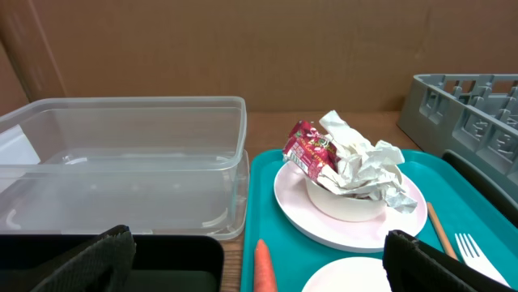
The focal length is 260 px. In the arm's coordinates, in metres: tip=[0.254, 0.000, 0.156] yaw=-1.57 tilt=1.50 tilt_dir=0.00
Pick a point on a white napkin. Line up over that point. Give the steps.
White napkin: pixel (364, 178)
Where the gripper would land: below the picture
Error right in the picture ≈ 0.107 m
Error up in the picture ≈ 0.146 m
Picture right, in the arm's axes = (cos(yaw), sin(yaw)) = (cos(-1.57), sin(-1.57)) = (0.001, -1.000)
Picture up, in the arm's axes = (-sin(yaw), cos(yaw)) = (1.000, 0.001)
Move = error right · picture right + error up · picture up = 0.107 · (0.001, -1.000) + 0.146 · (1.000, 0.001) = (0.146, -0.107) m
New position = tip + move = (0.254, 0.000) + (0.146, -0.107) = (0.400, -0.107) m
Length of the move = √(0.146² + (-0.107)²) = 0.181 m
Lined up already (within 0.02 m)? 0.181 ≥ 0.02, so no
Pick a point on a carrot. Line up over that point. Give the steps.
Carrot: pixel (267, 276)
Where the gripper would land: below the picture
Error right in the picture ≈ 0.010 m
Error up in the picture ≈ 0.080 m
Picture right, in the arm's axes = (cos(yaw), sin(yaw)) = (cos(-1.57), sin(-1.57)) = (0.001, -1.000)
Picture up, in the arm's axes = (-sin(yaw), cos(yaw)) = (1.000, 0.001)
Move = error right · picture right + error up · picture up = 0.010 · (0.001, -1.000) + 0.080 · (1.000, 0.001) = (0.080, -0.010) m
New position = tip + move = (0.254, 0.000) + (0.080, -0.010) = (0.334, -0.010) m
Length of the move = √(0.080² + (-0.010)²) = 0.081 m
Lined up already (within 0.02 m)? 0.081 ≥ 0.02, so no
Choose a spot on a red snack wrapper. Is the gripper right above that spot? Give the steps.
Red snack wrapper: pixel (310, 150)
Where the gripper would land: below the picture
Error right in the picture ≈ 0.064 m
Error up in the picture ≈ 0.213 m
Picture right, in the arm's axes = (cos(yaw), sin(yaw)) = (cos(-1.57), sin(-1.57)) = (0.001, -1.000)
Picture up, in the arm's axes = (-sin(yaw), cos(yaw)) = (1.000, 0.001)
Move = error right · picture right + error up · picture up = 0.064 · (0.001, -1.000) + 0.213 · (1.000, 0.001) = (0.213, -0.064) m
New position = tip + move = (0.254, 0.000) + (0.213, -0.064) = (0.467, -0.064) m
Length of the move = √(0.213² + (-0.064)²) = 0.222 m
Lined up (within 0.02 m)? 0.222 ≥ 0.02, so no
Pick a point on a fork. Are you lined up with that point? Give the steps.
Fork: pixel (477, 262)
Where the gripper would land: below the picture
Error right in the picture ≈ 0.222 m
Error up in the picture ≈ 0.103 m
Picture right, in the arm's axes = (cos(yaw), sin(yaw)) = (cos(-1.57), sin(-1.57)) = (0.001, -1.000)
Picture up, in the arm's axes = (-sin(yaw), cos(yaw)) = (1.000, 0.001)
Move = error right · picture right + error up · picture up = 0.222 · (0.001, -1.000) + 0.103 · (1.000, 0.001) = (0.103, -0.222) m
New position = tip + move = (0.254, 0.000) + (0.103, -0.222) = (0.357, -0.222) m
Length of the move = √(0.103² + (-0.222)²) = 0.245 m
Lined up (within 0.02 m)? 0.245 ≥ 0.02, so no
